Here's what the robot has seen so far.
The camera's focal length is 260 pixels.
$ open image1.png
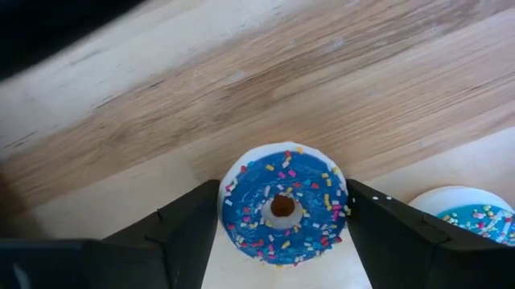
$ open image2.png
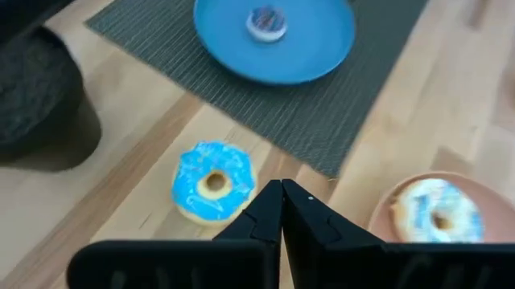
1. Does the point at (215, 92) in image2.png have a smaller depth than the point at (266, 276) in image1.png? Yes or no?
No.
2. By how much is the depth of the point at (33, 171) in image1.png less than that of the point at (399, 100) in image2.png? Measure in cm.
24.4 cm.
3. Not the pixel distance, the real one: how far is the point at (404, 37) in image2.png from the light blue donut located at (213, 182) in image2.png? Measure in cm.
36.3 cm.
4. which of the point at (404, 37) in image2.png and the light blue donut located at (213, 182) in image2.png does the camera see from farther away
The point at (404, 37) in image2.png.
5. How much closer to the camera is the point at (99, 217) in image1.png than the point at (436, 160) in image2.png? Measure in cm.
21.2 cm.
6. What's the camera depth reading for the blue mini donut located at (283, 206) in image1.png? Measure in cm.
10.1 cm.
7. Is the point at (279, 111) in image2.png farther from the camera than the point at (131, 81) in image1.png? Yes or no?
Yes.
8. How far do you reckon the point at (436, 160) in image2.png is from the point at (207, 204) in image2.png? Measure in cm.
28.8 cm.
